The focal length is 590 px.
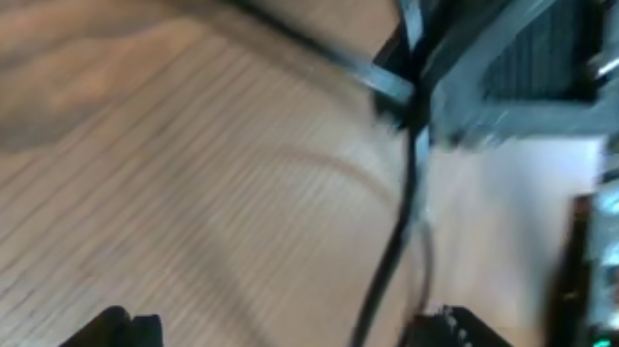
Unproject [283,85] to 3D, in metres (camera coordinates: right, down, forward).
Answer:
(-0.011, -0.036, 0.239)

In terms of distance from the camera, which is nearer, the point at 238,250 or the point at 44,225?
the point at 44,225

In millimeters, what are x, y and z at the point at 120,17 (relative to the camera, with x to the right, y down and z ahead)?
(-58, -48, 175)

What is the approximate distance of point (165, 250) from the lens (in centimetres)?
18.2

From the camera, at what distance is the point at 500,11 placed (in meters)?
0.13

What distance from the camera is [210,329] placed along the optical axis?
19.6 cm

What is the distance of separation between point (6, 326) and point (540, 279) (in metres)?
0.46

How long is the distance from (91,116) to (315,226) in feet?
0.38

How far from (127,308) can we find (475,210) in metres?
0.29

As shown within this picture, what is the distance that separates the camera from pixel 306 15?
0.844ft

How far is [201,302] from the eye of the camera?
19.3 centimetres

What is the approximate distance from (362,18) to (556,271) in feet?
1.22

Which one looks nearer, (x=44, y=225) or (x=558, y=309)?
(x=44, y=225)

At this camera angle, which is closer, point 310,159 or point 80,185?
point 80,185

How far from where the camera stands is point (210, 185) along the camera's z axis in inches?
7.91

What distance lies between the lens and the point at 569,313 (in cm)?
53.8

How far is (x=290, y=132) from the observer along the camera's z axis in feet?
0.79

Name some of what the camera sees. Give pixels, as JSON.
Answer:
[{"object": "black cable", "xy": [411, 196]}]
